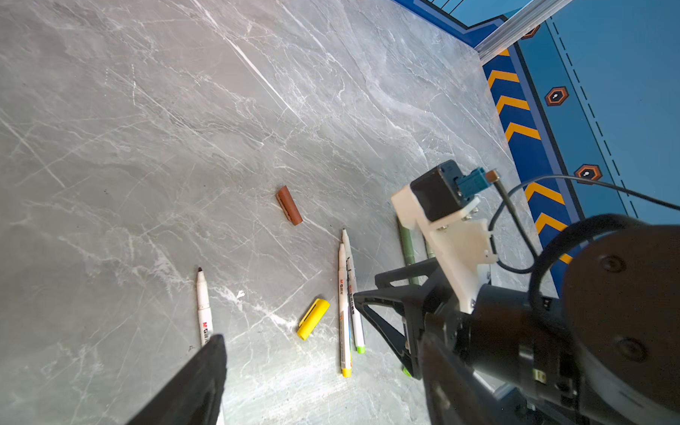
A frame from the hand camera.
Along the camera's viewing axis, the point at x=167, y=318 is 20cm out.
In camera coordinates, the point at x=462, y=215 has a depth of 17cm.
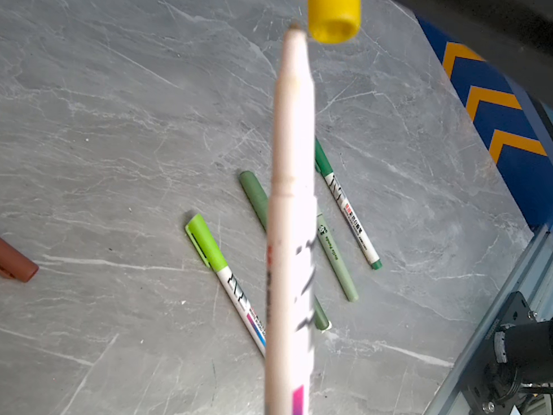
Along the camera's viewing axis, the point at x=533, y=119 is 62cm out.
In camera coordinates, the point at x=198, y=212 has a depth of 29cm.
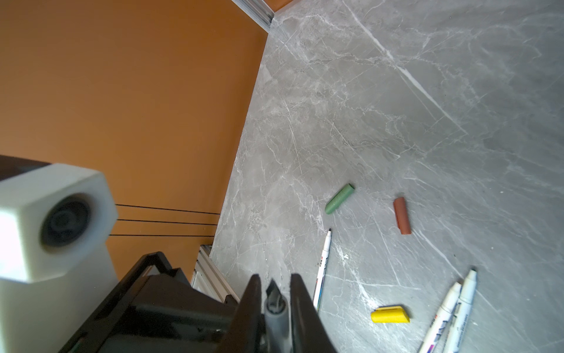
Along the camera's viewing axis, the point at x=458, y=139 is 23cm out.
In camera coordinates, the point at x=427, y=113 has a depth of 25cm.
